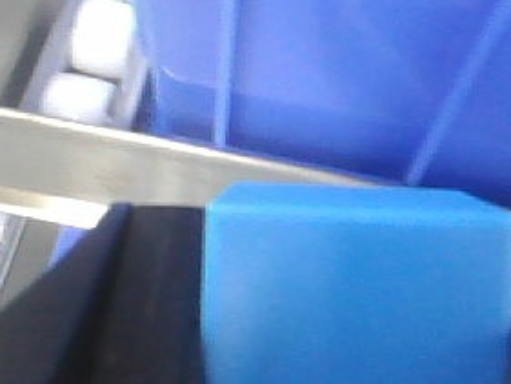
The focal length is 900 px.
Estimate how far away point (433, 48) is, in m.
0.250
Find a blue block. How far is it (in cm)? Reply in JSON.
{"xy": [359, 306], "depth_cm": 10.0}
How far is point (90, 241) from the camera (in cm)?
10.7
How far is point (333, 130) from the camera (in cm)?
30.1
